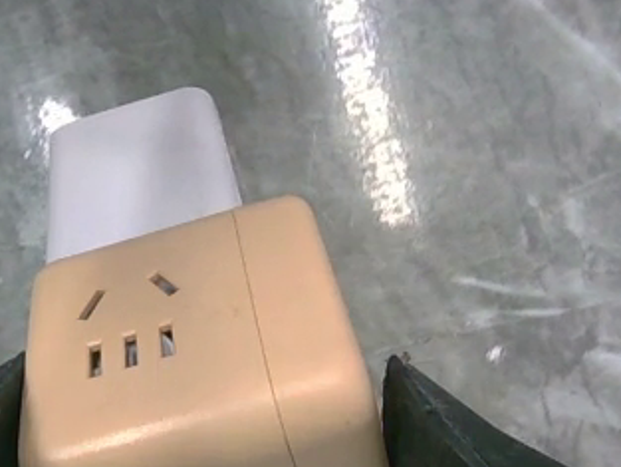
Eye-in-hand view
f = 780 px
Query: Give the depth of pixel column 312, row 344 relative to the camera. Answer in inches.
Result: About 4.9 in.
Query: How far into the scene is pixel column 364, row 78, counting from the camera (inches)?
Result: About 8.8 in.
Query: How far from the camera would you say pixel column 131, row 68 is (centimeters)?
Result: About 22.5 cm.
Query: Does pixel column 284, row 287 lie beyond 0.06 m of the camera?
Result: Yep.
